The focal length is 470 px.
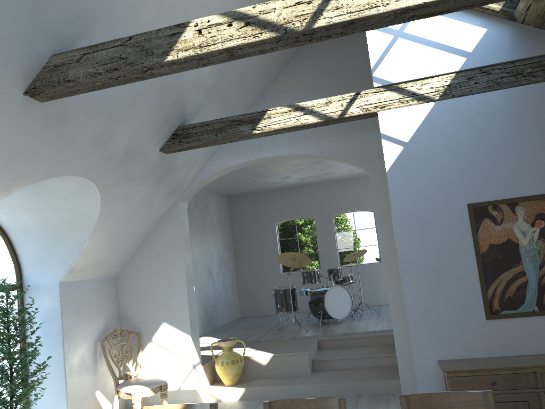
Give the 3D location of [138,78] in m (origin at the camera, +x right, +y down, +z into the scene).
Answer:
(-0.90, -0.85, 3.19)

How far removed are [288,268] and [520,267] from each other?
7.41 metres

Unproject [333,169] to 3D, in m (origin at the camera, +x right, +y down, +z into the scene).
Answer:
(1.24, -0.71, 9.52)

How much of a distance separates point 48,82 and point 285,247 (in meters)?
8.58

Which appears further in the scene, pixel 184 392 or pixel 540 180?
pixel 184 392

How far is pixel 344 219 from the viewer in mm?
11085

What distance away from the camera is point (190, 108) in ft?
16.6

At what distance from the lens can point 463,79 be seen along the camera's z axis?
14.6 ft

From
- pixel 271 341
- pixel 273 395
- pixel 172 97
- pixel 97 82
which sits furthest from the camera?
pixel 271 341

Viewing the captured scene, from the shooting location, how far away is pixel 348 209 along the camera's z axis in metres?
11.0

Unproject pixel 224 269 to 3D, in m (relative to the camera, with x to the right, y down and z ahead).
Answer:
(-1.09, 1.49, 10.77)

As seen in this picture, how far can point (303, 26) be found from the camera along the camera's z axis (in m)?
2.79

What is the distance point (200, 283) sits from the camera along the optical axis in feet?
30.5

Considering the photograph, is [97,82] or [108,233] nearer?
[97,82]

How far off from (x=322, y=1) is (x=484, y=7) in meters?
2.36

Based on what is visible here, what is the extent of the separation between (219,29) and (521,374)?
3.51 meters

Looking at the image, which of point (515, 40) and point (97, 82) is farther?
point (515, 40)

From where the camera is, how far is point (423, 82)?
4534 millimetres

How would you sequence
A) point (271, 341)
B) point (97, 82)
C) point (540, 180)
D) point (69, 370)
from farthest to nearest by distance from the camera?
point (271, 341)
point (69, 370)
point (540, 180)
point (97, 82)

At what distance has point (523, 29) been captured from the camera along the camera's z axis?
4.34 m

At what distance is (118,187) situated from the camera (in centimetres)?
502

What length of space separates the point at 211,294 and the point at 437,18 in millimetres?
6979

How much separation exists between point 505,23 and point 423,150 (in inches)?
54.6
